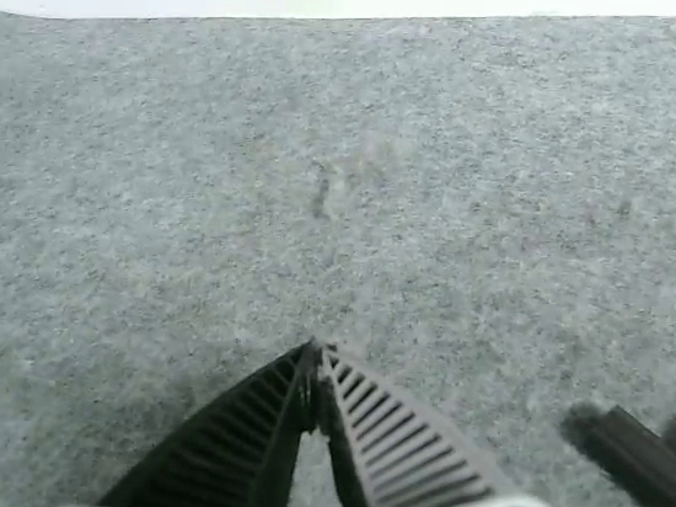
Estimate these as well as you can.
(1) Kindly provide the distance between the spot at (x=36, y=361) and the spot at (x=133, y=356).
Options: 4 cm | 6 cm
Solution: 4 cm
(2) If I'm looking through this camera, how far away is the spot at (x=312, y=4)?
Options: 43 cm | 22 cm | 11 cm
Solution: 43 cm
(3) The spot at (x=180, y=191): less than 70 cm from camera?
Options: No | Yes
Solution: Yes
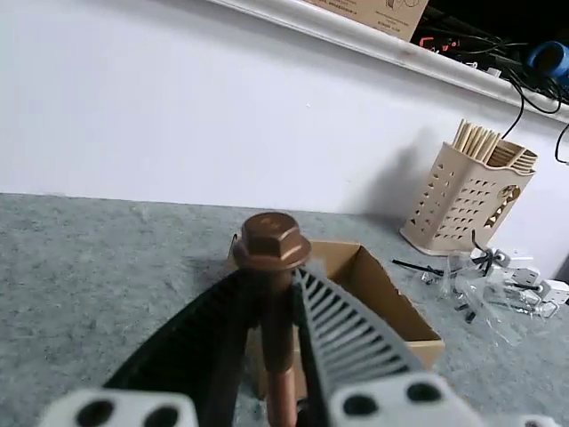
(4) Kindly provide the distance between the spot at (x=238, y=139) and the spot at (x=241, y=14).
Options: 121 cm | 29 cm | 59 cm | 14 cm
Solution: 14 cm
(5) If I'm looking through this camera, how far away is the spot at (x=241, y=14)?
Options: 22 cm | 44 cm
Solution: 44 cm
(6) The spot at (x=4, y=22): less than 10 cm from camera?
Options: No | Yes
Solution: No
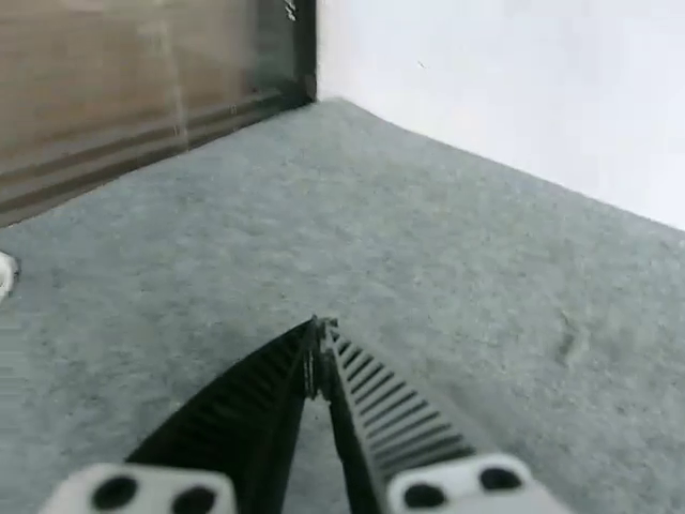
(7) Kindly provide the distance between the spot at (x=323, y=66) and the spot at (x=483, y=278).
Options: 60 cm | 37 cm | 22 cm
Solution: 37 cm
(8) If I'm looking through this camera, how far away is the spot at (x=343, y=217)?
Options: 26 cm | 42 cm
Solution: 42 cm
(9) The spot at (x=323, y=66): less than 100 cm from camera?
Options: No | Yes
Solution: Yes
